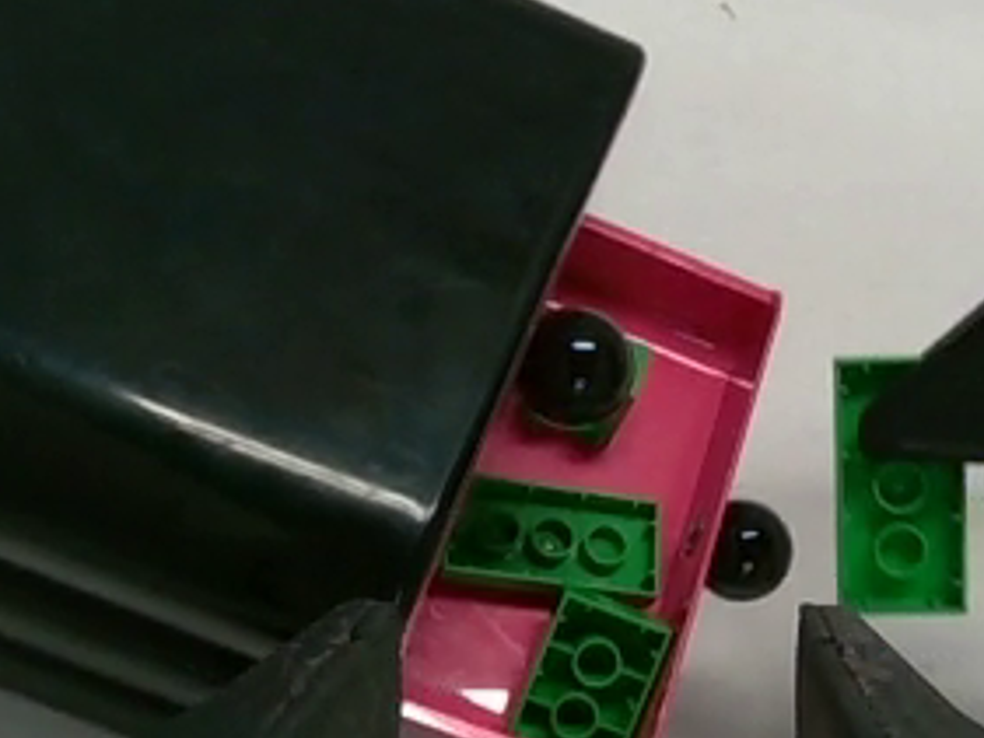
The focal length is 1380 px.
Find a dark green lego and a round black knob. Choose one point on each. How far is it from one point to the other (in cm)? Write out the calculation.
Dark green lego: at (523, 533), depth ≈ 40.3 cm
Round black knob: at (751, 561), depth ≈ 39.9 cm
Offset across the image ≈ 6.7 cm
Depth offset = 40.3 − 39.9 = 0.4 cm
Distance = √(offset across the image² + depth offset²) = √(6.7² + 0.4²) = 6.7 cm
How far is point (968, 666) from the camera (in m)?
0.521
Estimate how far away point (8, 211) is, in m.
0.289
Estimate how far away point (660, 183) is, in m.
0.585
